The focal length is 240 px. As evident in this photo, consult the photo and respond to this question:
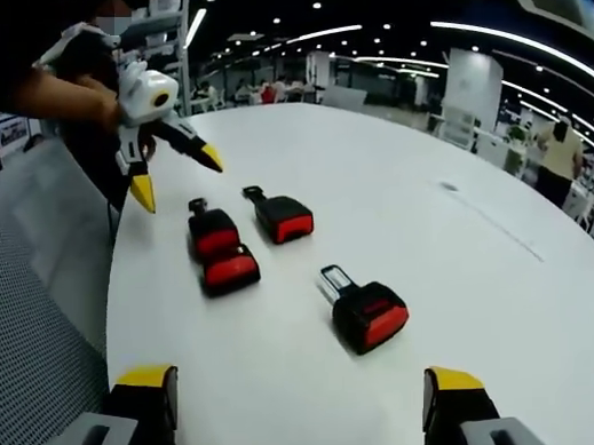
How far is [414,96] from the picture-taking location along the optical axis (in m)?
5.00

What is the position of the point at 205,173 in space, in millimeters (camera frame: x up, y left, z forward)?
(108, 191, 483)

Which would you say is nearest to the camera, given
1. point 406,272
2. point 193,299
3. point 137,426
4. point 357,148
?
point 137,426

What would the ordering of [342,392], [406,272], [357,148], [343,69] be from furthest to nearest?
[343,69], [357,148], [406,272], [342,392]

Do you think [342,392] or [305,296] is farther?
[305,296]

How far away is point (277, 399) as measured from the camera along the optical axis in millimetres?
134

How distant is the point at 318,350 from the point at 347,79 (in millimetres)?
6625

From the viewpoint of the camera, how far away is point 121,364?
141 millimetres

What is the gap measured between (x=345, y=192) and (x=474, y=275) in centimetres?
23.9

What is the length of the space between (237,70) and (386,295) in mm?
6857

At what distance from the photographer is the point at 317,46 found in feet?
16.84

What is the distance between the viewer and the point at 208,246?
242mm

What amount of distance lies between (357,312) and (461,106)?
5909mm

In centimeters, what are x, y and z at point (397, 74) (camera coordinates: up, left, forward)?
(386.3, -253.8, 501.8)

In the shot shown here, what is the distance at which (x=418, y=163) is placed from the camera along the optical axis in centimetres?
58.9

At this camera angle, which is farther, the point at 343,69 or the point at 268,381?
the point at 343,69

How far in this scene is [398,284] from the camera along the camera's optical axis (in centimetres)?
22.9

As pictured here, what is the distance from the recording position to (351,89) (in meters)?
1.55

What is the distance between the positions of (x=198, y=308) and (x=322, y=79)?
6.63 metres

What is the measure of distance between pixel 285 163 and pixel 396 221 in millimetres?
282

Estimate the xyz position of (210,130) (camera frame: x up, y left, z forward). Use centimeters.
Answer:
(38.2, 34.8, 90.0)

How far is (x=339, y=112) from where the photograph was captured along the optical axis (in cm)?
133.5
